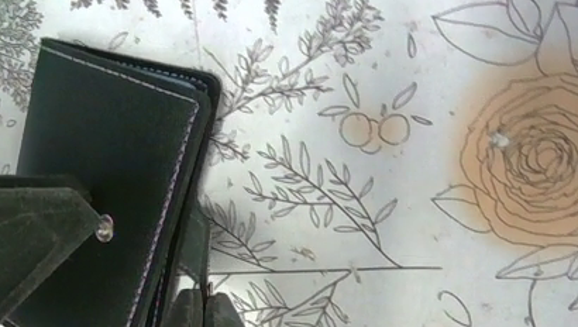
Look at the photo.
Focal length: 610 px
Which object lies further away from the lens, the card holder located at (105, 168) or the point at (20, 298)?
Probably the card holder located at (105, 168).
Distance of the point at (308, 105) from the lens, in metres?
0.180 metres from the camera.
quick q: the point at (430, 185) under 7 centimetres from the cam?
No.
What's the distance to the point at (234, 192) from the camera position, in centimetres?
19.1 centimetres or so.
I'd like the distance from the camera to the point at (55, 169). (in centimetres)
It's roughly 21.2 centimetres from the lens.
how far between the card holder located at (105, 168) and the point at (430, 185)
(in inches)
Around 4.0 inches.
